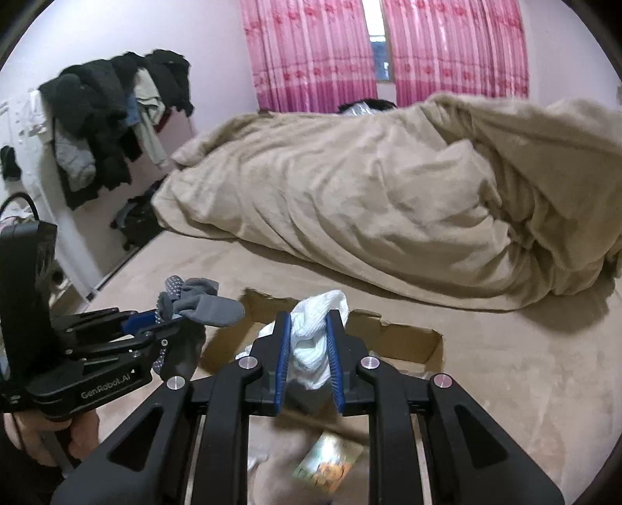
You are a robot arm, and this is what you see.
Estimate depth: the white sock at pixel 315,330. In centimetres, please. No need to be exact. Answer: I'd say 11 centimetres.
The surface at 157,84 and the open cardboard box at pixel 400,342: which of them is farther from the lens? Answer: The surface at 157,84 is further.
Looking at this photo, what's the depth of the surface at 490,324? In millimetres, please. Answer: 281 millimetres from the camera.
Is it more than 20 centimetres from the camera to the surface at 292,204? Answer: Yes.
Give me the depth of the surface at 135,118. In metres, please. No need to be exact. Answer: The camera is 0.98 metres from the surface at 135,118.
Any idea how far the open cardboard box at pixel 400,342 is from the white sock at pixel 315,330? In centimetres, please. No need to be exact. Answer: That's roughly 19 centimetres.
